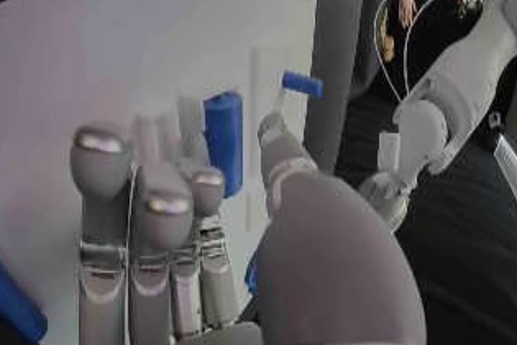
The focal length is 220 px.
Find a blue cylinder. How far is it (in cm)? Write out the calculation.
Location: (224, 133)
Endpoints: (207, 144), (242, 144)
Span in the image = 242 − 207 = 35 px
Real span ≈ 2.5 cm
Distance from the camera = focal length × real span / span in the image = 220 × 2.5 / 35 = 15.7 cm
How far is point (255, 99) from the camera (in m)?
0.20
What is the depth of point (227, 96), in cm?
15.8
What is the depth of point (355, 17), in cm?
44.2
